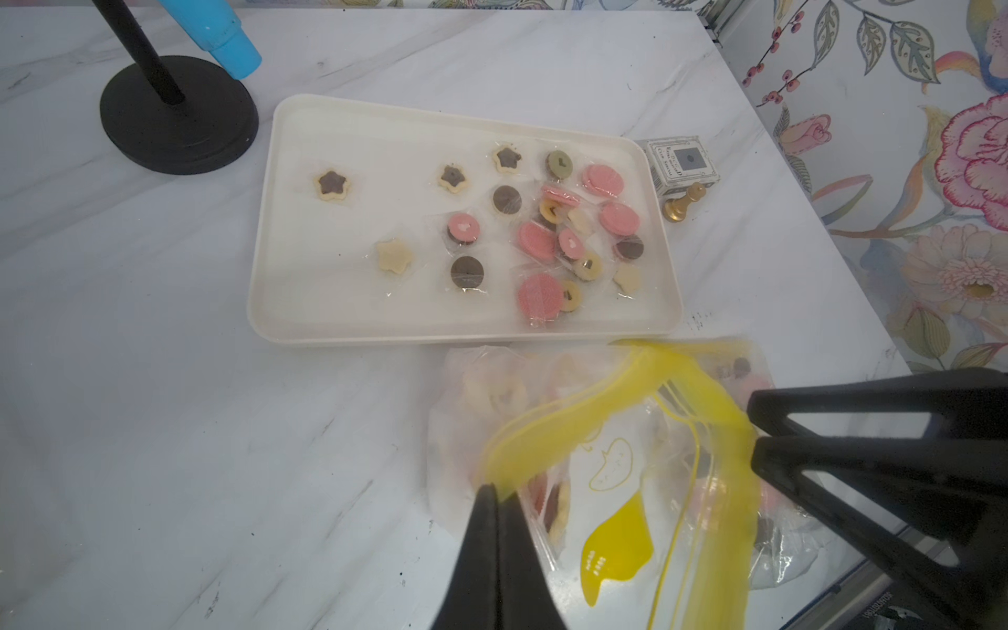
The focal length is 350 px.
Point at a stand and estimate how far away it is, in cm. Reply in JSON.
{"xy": [177, 117], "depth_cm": 29.9}
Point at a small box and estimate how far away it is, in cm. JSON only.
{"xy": [684, 163], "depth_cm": 43.7}
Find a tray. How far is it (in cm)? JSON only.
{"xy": [337, 284], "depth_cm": 30.1}
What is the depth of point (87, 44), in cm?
31.6
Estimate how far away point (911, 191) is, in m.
0.467
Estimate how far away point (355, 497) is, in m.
0.261
